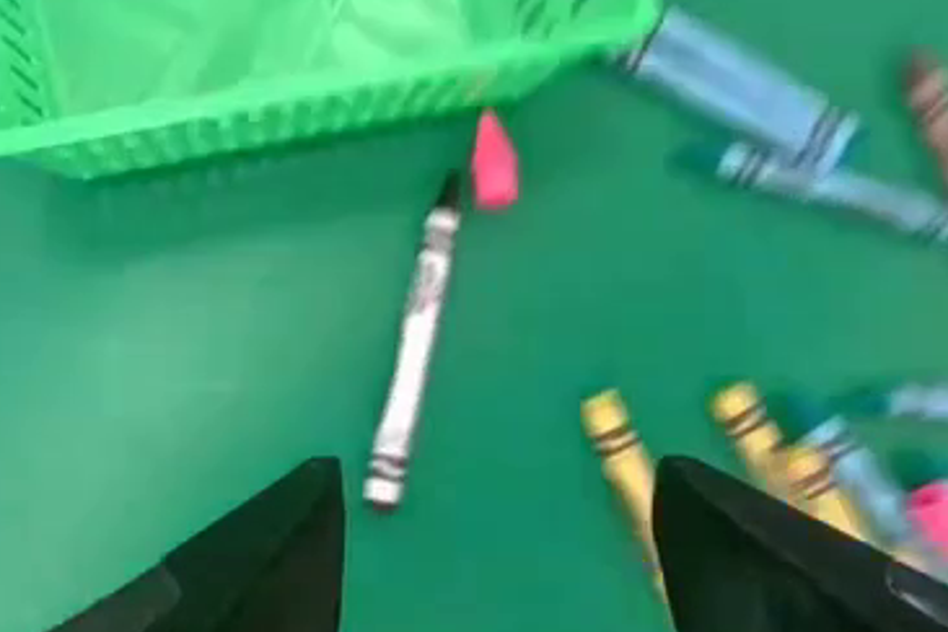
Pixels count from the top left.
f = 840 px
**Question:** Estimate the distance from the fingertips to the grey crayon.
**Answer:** 109 mm

